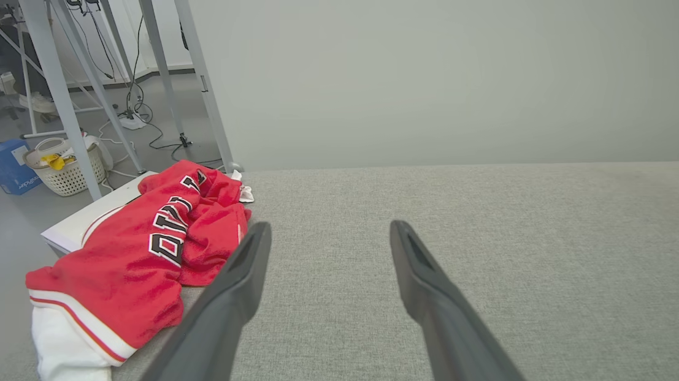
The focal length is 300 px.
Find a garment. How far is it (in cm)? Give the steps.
Position in the image: (135, 263)
Edge pixels: (37, 364), (226, 175)
Size in pixels = sqrt((226 - 37)^2 + (364 - 175)^2) = 267 px
Physical size: about 23.7 cm
Distance from the camera = focal length * physical size / size in pixels = 300 * 23.7 / 267 = 26.6 cm
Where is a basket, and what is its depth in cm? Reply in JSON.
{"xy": [65, 171], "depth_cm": 103.0}
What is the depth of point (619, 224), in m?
0.290
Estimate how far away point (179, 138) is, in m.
1.402
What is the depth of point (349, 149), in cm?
65.1
